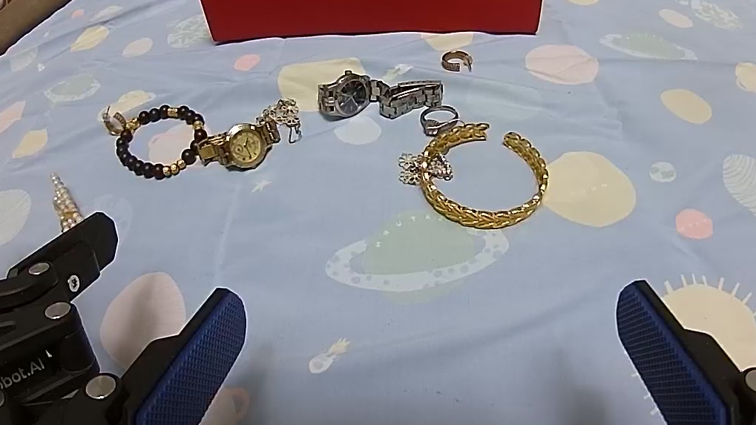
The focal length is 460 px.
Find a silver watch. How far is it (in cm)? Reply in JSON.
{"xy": [342, 99], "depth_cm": 24.0}
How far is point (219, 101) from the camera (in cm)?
25.7
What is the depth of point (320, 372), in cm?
14.7
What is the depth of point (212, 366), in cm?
8.7
